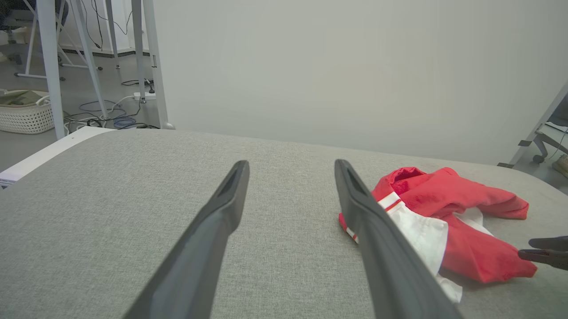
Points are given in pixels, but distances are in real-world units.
1. Estimate the distance that separates the spot at x=246, y=22 and the spot at x=69, y=183. Roughly is fine. Tell me briefly.
About 50 cm.
2. depth check: the spot at x=83, y=161 beyond the spot at x=246, y=22? (Y/N)
N
3. From this vantage point, how far off is the spot at x=227, y=24? Roughly is fine. Tell me briefly.
It's about 56 cm away.
4. Which object lies further away from the lens, the spot at x=506, y=55 or the spot at x=283, y=285? Tell me briefly.
The farther one is the spot at x=506, y=55.
5. Could you check if the spot at x=69, y=183 is closer to the camera than 45 cm? (Y/N)
Y
